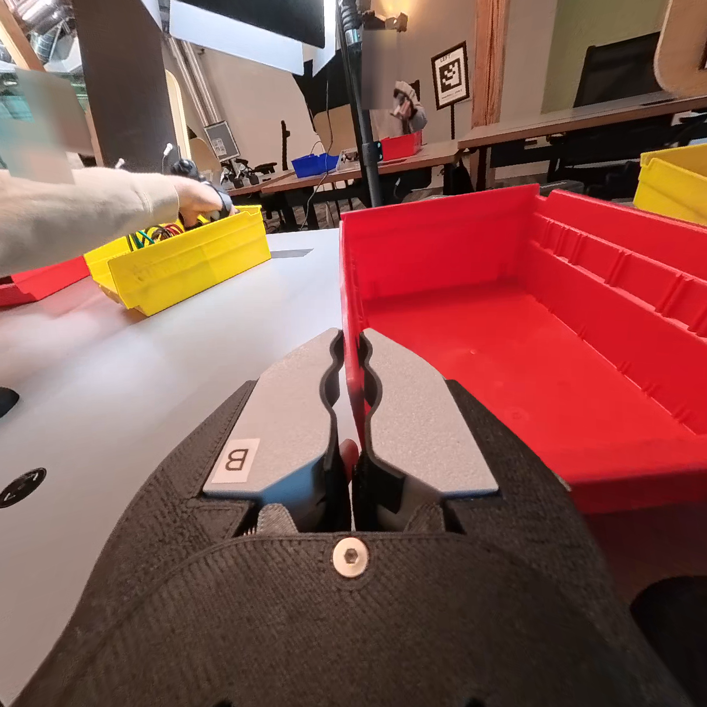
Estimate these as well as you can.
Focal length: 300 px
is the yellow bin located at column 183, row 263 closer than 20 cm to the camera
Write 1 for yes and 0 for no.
0

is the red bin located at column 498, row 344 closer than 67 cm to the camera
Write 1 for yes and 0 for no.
1

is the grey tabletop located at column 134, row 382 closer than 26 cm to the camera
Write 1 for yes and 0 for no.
0

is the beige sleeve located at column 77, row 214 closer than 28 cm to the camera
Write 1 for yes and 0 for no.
0

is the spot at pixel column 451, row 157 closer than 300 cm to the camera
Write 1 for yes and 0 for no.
1

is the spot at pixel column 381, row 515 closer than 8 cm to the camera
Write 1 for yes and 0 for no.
0

